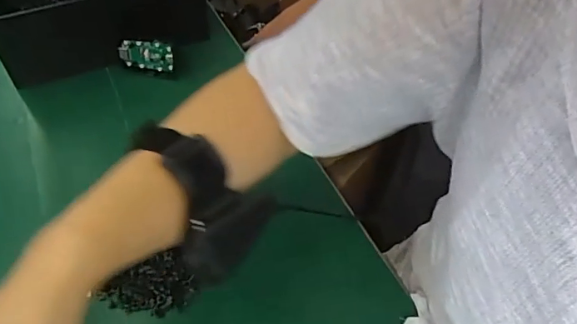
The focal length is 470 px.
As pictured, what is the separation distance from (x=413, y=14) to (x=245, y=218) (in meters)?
0.148

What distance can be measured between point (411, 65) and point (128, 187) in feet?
0.538

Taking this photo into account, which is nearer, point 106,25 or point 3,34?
point 3,34

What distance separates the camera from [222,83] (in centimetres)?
32.1

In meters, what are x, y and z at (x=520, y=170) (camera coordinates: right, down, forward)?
(0.092, 0.004, 0.196)

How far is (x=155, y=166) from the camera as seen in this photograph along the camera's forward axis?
26.7cm

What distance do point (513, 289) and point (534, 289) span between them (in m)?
0.011

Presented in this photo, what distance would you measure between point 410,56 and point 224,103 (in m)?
0.128

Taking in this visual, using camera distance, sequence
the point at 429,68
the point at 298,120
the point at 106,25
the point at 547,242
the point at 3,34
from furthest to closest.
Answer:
1. the point at 106,25
2. the point at 3,34
3. the point at 298,120
4. the point at 429,68
5. the point at 547,242

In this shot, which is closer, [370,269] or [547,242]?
[547,242]

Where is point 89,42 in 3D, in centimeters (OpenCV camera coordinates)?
(-21.8, -13.0, 49.5)

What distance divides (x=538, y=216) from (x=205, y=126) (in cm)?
19.9

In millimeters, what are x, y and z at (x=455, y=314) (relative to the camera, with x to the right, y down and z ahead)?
(82, 75, 235)

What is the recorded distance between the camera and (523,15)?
19.8 centimetres

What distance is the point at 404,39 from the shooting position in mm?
240

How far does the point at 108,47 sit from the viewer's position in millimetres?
508

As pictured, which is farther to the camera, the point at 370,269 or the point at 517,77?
the point at 370,269

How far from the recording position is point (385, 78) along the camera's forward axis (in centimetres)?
26.1

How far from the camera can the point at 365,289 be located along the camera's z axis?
446mm

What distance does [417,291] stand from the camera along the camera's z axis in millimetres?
362

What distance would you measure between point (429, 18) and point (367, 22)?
3.2cm

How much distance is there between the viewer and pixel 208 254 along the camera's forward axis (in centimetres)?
27.2

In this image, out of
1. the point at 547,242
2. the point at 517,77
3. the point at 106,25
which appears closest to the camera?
the point at 547,242
